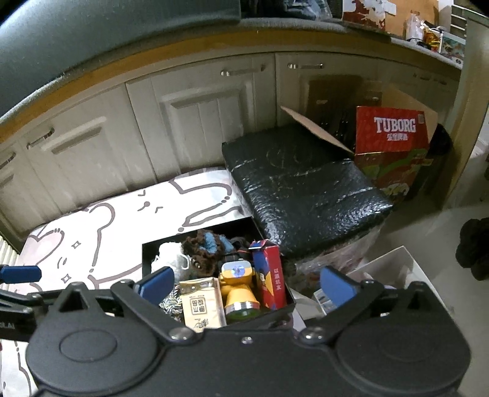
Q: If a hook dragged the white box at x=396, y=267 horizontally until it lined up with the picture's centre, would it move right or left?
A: left
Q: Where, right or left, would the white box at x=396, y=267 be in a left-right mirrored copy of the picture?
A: left
